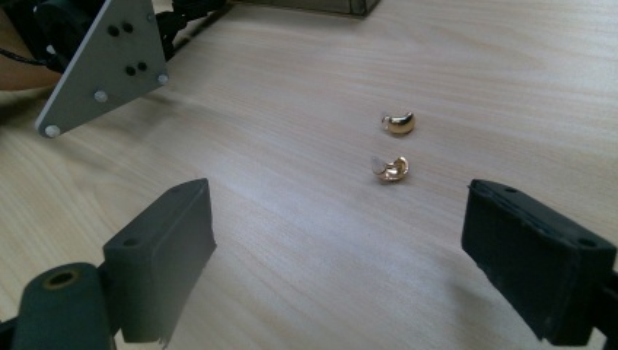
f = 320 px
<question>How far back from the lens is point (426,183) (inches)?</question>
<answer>5.4 in.</answer>
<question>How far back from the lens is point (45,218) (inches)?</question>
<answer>7.0 in.</answer>
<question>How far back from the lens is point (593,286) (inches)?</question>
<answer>2.4 in.</answer>
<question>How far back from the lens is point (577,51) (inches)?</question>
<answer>6.1 in.</answer>
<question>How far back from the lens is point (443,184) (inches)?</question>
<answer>5.3 in.</answer>
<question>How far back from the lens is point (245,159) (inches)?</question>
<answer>6.6 in.</answer>
